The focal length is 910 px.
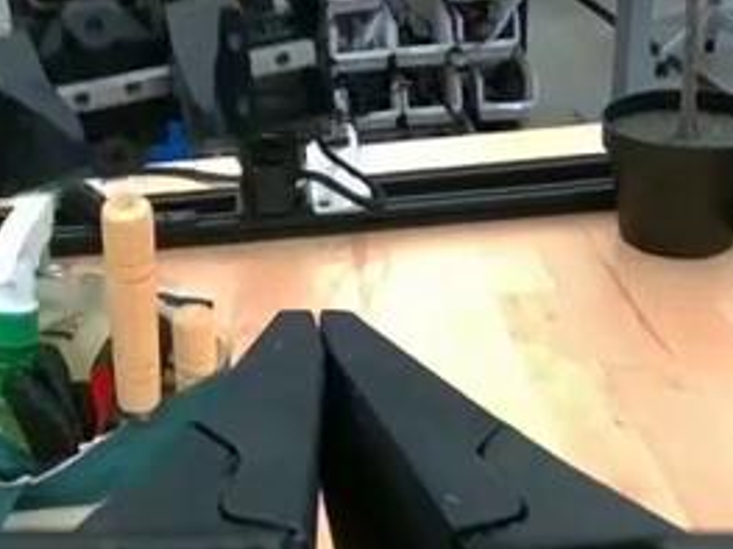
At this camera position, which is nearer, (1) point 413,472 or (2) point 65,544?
(2) point 65,544

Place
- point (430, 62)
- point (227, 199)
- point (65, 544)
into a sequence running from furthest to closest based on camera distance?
point (430, 62) → point (227, 199) → point (65, 544)

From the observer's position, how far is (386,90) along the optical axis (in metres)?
2.513

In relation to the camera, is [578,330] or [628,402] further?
[578,330]

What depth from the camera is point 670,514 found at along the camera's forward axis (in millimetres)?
496

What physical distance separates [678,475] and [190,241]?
0.422m

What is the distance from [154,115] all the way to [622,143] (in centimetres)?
44.3

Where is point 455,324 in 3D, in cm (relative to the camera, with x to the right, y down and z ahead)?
(5.8, 3.4, 65.2)

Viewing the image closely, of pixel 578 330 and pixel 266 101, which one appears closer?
pixel 266 101

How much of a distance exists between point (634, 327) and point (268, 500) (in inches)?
23.89

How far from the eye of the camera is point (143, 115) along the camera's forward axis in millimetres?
336

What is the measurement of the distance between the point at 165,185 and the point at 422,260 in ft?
0.910

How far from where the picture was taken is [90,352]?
1.377 ft

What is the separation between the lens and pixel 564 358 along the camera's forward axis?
0.613 meters

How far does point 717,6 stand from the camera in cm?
373.1

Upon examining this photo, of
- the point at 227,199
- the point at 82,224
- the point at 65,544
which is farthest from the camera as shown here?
the point at 227,199

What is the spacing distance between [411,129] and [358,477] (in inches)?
96.33

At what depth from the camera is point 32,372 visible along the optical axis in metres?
0.381

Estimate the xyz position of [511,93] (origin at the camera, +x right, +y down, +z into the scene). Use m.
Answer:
(0.382, -0.497, 2.515)

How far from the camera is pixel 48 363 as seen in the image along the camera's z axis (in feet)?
1.276

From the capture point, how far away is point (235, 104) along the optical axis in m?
0.335

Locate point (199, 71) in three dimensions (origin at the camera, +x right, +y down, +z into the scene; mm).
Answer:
(-60, -72, 311)

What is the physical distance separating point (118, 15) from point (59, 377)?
16.4cm
